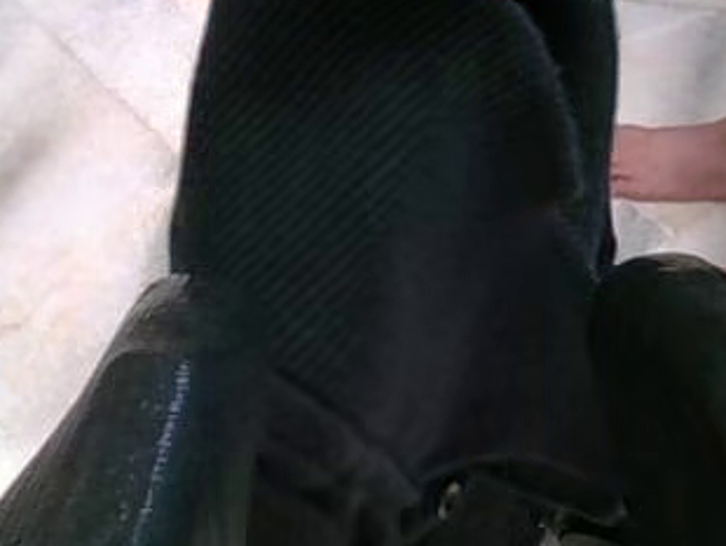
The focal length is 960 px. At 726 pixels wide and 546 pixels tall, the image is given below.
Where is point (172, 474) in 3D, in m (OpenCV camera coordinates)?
(-0.013, 0.014, 0.065)

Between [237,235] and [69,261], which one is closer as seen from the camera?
[237,235]

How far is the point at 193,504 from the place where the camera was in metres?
0.064

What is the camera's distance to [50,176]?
0.955 metres

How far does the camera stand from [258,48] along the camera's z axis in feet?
0.341

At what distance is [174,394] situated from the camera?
0.071 m

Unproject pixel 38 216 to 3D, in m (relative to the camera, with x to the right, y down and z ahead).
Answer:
(-0.321, -0.056, 0.934)

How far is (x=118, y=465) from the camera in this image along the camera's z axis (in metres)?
0.064

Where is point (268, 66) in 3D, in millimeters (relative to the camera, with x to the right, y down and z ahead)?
(-10, -23, 104)

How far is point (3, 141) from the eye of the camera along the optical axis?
0.965 metres

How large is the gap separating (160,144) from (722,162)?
1.981 feet

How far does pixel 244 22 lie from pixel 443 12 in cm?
2.2

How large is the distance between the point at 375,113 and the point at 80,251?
869 mm

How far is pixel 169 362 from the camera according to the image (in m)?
0.073

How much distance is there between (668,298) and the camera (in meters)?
0.086

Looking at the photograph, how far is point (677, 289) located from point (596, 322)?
0.45 inches

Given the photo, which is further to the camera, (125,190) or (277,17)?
(125,190)

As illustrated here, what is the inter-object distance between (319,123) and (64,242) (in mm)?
871

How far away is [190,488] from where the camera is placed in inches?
2.56

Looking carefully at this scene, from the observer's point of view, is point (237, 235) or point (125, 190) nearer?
point (237, 235)
